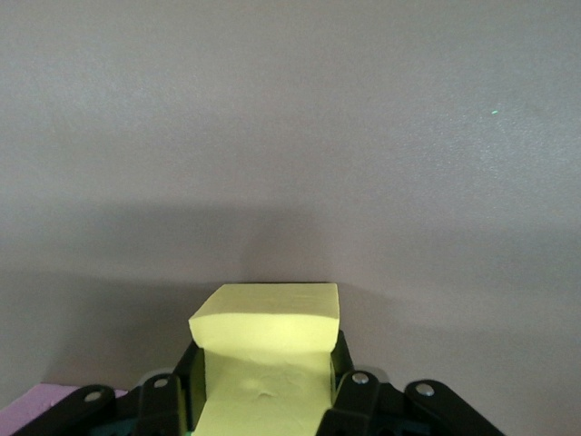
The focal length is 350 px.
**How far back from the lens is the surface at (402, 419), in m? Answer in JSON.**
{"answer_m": 0.101}

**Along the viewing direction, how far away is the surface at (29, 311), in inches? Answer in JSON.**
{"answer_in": 8.5}

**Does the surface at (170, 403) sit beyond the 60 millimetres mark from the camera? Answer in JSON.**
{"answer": true}

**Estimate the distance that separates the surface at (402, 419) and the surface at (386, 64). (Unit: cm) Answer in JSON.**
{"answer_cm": 16.1}

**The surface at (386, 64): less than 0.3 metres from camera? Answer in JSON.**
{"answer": true}

